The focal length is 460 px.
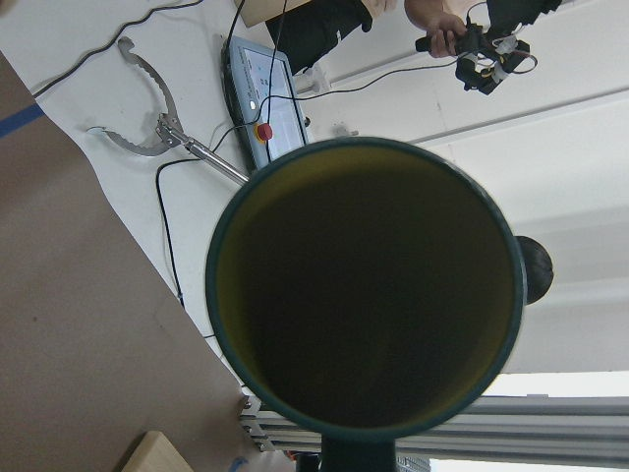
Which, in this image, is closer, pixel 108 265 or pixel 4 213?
pixel 4 213

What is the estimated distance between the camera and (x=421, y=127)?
2310 mm

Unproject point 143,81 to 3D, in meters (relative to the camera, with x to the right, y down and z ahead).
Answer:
(-0.230, -0.212, 0.615)

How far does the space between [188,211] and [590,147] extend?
2128 mm

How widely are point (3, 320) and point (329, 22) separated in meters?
1.135

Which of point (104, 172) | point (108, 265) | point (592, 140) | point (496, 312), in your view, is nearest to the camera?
point (496, 312)

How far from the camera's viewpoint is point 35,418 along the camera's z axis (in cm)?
32.1

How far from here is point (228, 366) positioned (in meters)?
0.509

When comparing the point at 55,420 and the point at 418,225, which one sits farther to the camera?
the point at 55,420

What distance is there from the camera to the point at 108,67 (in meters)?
0.563

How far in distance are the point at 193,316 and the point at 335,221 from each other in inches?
20.63

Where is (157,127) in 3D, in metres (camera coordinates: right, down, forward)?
(-0.208, -0.147, 0.605)

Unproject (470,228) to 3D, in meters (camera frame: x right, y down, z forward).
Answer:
(0.039, -0.003, 0.116)

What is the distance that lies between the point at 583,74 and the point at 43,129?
2.191 meters

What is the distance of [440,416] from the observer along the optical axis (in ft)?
0.312

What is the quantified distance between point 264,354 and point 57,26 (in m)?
0.517

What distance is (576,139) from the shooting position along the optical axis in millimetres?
2133

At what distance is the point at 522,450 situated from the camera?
0.406 metres

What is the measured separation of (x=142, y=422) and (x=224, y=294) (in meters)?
0.359

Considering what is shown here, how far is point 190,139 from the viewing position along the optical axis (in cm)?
63.8

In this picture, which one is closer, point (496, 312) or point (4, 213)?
point (496, 312)

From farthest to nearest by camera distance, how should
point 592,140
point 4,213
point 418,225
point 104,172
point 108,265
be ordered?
point 592,140 > point 104,172 > point 108,265 > point 4,213 > point 418,225

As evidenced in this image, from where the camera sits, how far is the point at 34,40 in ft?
1.563
